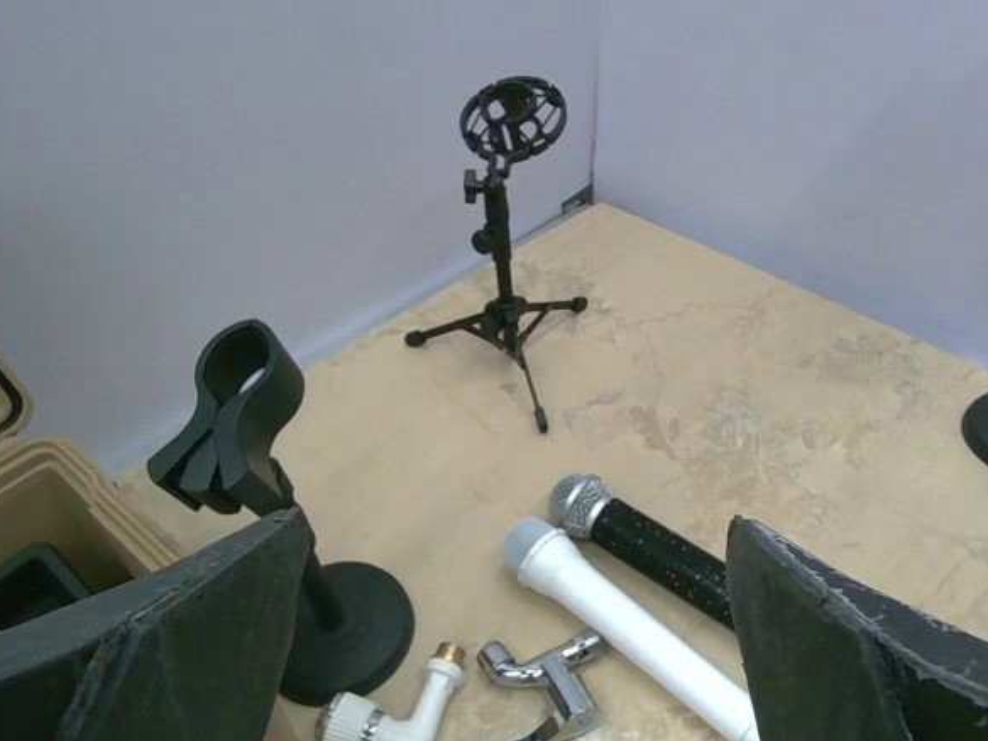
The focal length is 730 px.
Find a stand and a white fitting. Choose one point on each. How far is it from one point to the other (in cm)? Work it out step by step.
Stand: at (511, 126), depth ≈ 64.8 cm
White fitting: at (357, 735), depth ≈ 44.6 cm
Offset in the image plane ≈ 46.2 cm
Depth offset = 64.8 - 44.6 = 20.2 cm
Total distance = sqrt(offset in the image plane^2 + depth offset^2) = sqrt(46.2^2 + 20.2^2) = 50.4 cm
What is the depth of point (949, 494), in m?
0.604
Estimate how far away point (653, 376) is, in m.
0.720
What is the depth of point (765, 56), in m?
0.740
